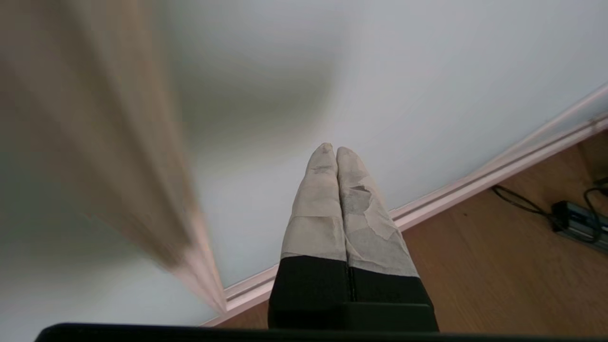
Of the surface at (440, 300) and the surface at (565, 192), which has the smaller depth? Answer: the surface at (440, 300)
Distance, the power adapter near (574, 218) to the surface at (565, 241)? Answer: 78 mm
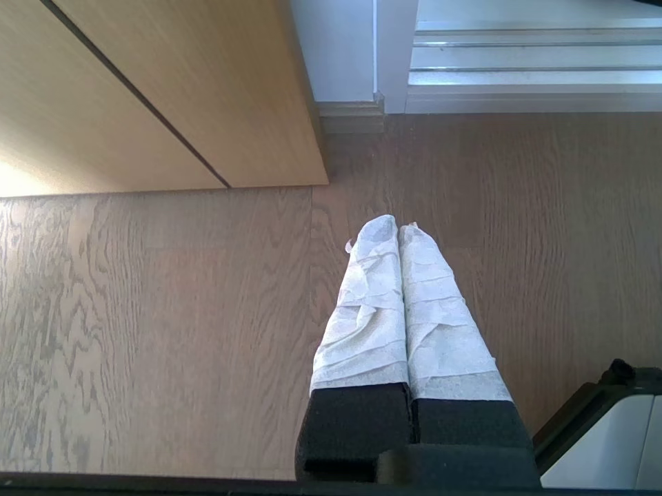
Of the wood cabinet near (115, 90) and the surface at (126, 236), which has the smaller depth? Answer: the wood cabinet near (115, 90)
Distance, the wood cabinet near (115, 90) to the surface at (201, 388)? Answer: 429 mm
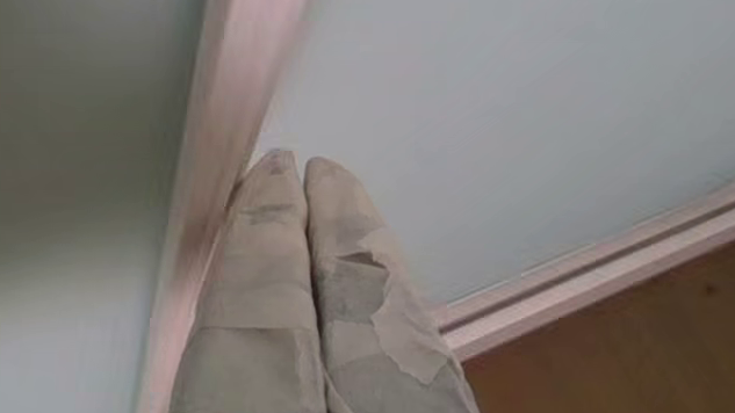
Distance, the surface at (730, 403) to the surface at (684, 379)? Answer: 53 mm
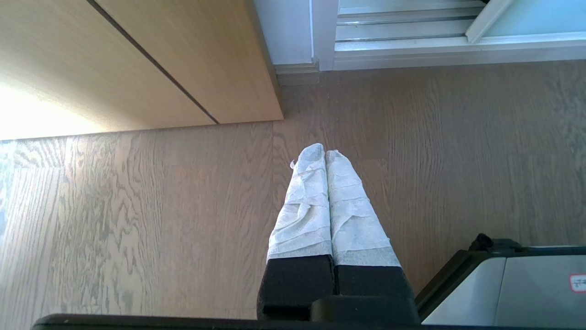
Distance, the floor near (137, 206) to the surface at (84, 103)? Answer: 254 mm
